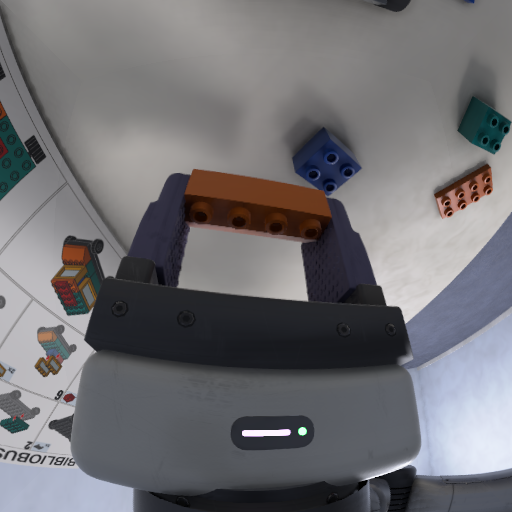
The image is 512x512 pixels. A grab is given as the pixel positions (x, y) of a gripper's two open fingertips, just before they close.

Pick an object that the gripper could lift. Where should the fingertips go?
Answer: [[460, 171], [467, 208]]

